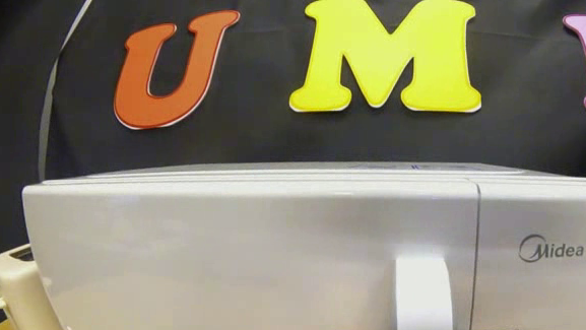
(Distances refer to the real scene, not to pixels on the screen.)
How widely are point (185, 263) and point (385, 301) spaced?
9.8 centimetres

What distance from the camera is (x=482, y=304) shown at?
101mm

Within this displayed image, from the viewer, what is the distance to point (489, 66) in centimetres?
44.4

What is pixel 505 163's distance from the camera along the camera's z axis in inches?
16.64

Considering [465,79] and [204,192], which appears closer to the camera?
[204,192]

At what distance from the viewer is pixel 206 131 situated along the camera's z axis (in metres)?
0.571

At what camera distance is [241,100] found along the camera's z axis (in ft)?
1.835

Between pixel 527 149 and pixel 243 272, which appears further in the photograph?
pixel 527 149

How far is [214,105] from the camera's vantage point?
572mm

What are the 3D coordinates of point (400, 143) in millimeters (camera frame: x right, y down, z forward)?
(163, -39, 478)

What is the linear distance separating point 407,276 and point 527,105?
0.483 meters

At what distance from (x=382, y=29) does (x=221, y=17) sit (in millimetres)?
325

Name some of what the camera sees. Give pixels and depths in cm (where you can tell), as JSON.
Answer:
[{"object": "white microwave", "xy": [240, 294], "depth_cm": 13.8}, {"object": "cream toaster", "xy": [26, 315]}]

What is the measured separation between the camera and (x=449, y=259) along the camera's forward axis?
106 millimetres

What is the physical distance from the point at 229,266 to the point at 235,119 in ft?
1.464

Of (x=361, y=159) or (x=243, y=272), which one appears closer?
(x=243, y=272)

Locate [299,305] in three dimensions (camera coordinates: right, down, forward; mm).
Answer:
(-1, 66, 128)

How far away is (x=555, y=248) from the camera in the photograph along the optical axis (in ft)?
0.300
